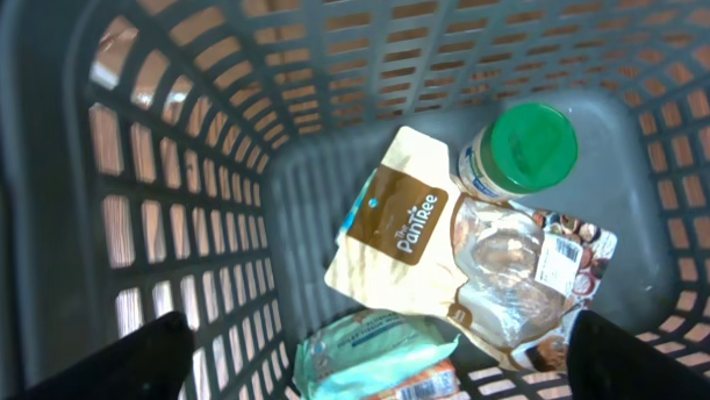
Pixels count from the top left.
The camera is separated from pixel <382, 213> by 31.5 cm.
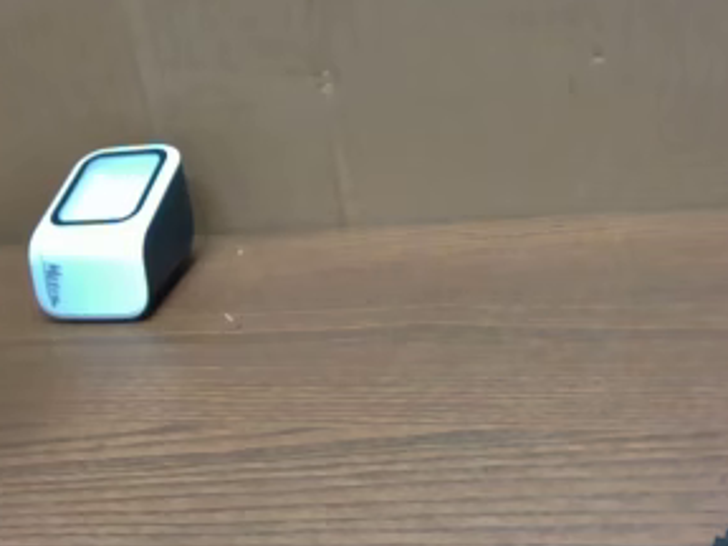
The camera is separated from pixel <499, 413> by 41.9 cm.
